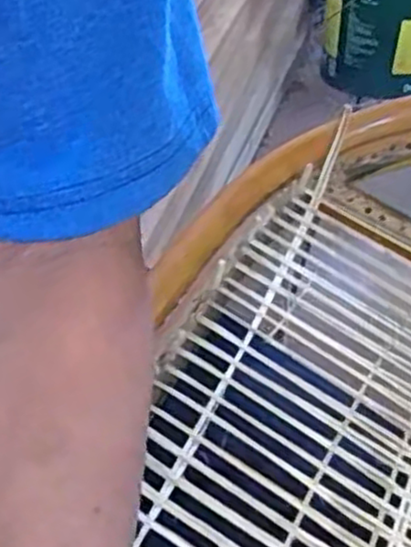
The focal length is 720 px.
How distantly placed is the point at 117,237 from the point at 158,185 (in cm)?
2.6

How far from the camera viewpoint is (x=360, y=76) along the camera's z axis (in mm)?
1493

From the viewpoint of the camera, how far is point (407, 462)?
1.310 feet

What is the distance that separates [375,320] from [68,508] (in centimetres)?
27.1

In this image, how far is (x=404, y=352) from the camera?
44.6 centimetres

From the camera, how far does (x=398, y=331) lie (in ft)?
1.496

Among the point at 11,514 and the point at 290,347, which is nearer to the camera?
the point at 11,514

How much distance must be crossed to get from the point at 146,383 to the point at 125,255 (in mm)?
50

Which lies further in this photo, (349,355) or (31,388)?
(349,355)

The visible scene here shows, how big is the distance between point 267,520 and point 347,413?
3.30 inches

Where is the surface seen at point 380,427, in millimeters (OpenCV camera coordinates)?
(98, 86, 409)

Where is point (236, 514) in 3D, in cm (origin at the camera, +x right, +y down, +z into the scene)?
(1.5, 11.7, 35.7)

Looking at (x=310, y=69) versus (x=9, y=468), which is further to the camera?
(x=310, y=69)

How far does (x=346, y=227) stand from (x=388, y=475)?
6.95 inches

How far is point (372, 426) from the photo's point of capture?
0.408 metres

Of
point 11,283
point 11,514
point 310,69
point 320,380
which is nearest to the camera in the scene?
point 11,514

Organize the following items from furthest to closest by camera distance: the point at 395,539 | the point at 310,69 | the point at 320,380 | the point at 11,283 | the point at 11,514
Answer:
the point at 310,69
the point at 320,380
the point at 395,539
the point at 11,283
the point at 11,514

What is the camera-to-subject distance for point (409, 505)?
38.4cm

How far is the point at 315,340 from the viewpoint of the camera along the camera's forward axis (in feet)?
1.435

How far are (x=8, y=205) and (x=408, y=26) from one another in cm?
135.8

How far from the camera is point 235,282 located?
450 mm

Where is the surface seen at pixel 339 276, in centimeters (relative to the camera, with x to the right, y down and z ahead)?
(8.8, 0.2, 47.6)

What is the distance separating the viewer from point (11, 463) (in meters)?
0.251
